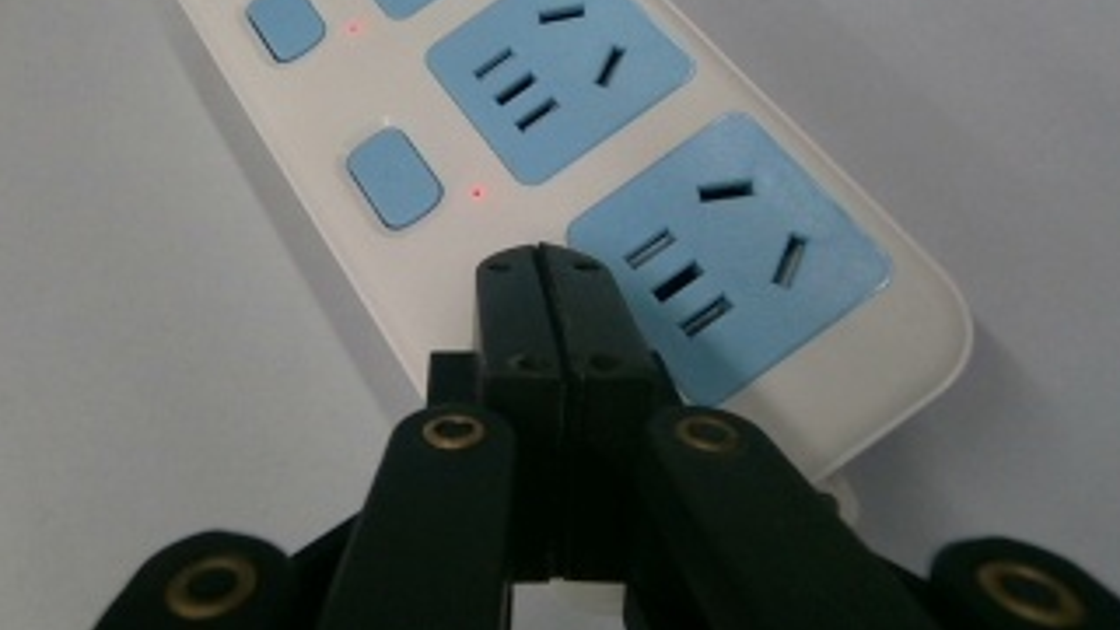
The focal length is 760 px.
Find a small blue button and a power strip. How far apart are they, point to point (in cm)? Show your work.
Small blue button: at (393, 176), depth: about 12.7 cm
Power strip: at (491, 103), depth: about 12.7 cm
Offset in the image plane: about 2.0 cm
Depth offset = 12.7 - 12.7 = 0.0 cm
Distance = sqrt(offset in the image plane^2 + depth offset^2) = sqrt(2.0^2 + 0.0^2) = 2.0 cm
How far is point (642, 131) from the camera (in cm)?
11.9
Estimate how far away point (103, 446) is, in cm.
15.6
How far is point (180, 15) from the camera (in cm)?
19.1
